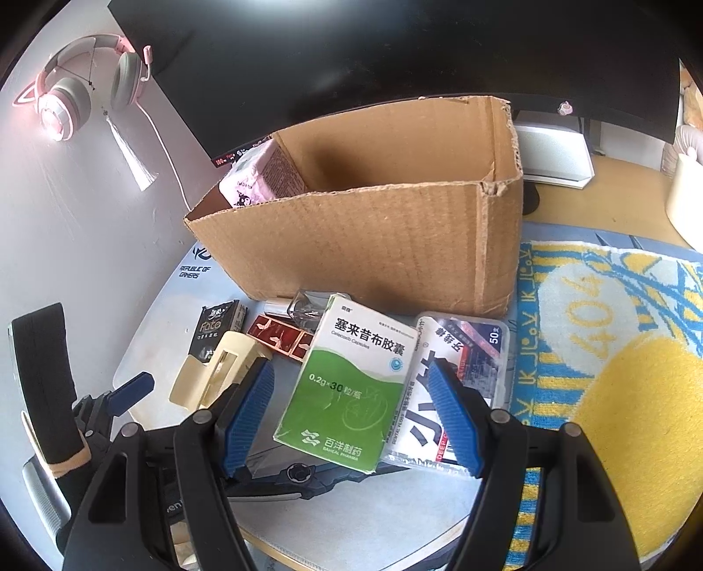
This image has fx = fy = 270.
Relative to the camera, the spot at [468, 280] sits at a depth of 5.0 inches.
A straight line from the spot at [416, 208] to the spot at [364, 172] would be 7.4 inches long.
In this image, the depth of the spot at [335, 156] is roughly 10.2 inches.
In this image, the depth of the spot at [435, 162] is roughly 9.0 inches.
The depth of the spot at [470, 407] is 2.9 inches.
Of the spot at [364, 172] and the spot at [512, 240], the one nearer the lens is the spot at [512, 240].
